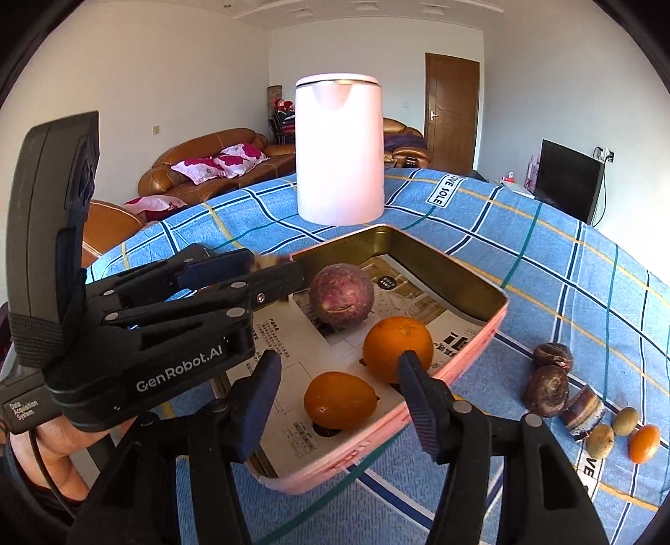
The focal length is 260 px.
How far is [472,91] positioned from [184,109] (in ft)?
13.362

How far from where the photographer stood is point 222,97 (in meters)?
2.473

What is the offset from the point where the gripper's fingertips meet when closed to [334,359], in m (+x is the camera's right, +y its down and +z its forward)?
(-0.004, 0.015, 0.054)

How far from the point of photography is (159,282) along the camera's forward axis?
12.8 cm

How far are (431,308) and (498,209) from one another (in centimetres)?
23.2

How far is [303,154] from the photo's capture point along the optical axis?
0.319 meters

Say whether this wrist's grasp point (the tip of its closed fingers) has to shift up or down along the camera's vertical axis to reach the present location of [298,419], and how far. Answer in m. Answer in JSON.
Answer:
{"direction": "down", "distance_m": 0.046}

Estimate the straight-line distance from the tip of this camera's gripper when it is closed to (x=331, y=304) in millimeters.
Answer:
56

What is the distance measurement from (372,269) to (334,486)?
7.96 inches

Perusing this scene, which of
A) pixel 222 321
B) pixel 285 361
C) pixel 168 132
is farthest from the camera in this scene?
pixel 168 132

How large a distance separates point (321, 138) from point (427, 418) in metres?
0.323

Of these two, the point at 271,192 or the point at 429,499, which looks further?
the point at 271,192

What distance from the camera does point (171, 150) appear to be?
190.5cm

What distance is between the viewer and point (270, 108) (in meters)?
3.343

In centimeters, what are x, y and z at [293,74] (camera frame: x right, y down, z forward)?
(-73.8, -351.4, 309.9)

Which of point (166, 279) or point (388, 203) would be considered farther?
point (388, 203)

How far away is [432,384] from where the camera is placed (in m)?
0.086

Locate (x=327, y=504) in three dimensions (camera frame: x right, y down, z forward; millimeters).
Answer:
(-6, 118, 104)

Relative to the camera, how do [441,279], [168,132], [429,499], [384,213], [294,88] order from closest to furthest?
[429,499] < [441,279] < [384,213] < [168,132] < [294,88]

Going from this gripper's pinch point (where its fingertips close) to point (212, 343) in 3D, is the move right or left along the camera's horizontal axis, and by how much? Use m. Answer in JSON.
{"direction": "left", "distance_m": 0.041}

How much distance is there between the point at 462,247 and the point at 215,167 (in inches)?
92.31

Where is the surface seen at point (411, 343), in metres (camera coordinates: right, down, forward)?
(0.044, 0.033, 0.148)

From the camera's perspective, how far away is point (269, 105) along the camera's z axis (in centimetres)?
337.1

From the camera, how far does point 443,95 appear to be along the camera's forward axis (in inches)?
115.37

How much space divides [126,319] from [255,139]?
11.946 ft

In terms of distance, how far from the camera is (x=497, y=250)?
0.292m
